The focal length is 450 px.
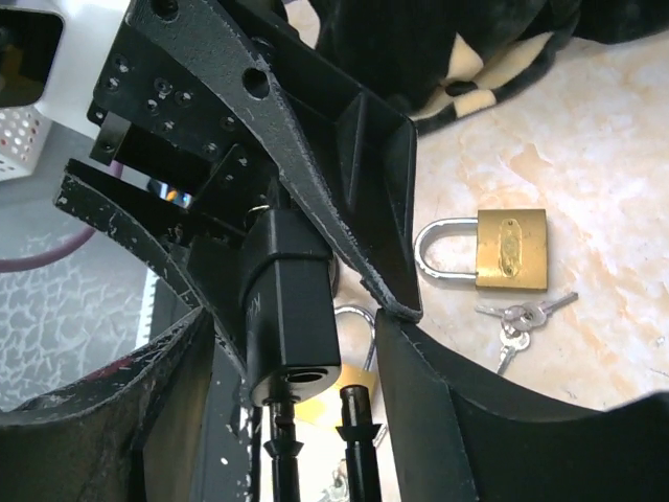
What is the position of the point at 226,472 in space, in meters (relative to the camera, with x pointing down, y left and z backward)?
(0.177, 0.087, -0.355)

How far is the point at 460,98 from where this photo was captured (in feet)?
1.398

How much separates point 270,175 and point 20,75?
3.72 inches

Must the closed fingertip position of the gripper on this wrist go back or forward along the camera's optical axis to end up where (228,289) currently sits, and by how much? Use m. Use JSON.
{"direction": "forward", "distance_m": 0.030}

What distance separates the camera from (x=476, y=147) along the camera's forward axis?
41.6cm

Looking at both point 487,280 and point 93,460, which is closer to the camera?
point 93,460

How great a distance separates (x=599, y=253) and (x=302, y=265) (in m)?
0.298

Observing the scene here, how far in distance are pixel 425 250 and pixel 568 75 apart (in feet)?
0.691

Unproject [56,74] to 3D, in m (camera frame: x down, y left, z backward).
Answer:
(-0.065, 0.102, -0.160)

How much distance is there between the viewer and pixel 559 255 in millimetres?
354

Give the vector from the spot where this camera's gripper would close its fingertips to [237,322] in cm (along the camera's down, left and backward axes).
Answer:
(0.6, 2.5, -2.2)

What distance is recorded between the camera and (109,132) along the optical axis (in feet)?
0.561

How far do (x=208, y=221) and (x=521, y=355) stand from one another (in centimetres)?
25.0

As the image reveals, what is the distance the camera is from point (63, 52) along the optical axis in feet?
0.511

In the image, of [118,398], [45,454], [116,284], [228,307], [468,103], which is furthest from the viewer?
[116,284]

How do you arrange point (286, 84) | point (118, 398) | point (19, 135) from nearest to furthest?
point (118, 398), point (286, 84), point (19, 135)

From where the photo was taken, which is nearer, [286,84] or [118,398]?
[118,398]

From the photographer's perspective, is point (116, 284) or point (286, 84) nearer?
point (286, 84)

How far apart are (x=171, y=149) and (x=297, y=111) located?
0.064 meters

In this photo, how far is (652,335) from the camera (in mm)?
313

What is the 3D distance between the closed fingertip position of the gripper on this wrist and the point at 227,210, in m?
0.069

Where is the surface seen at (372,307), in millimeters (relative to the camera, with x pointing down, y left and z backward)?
(47, -31, -379)

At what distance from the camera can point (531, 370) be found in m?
0.325

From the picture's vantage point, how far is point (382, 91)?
0.437 meters

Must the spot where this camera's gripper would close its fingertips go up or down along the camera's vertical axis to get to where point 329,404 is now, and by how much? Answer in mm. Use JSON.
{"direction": "down", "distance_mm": 95}

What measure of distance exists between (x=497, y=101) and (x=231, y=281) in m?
0.346

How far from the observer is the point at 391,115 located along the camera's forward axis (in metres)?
0.165
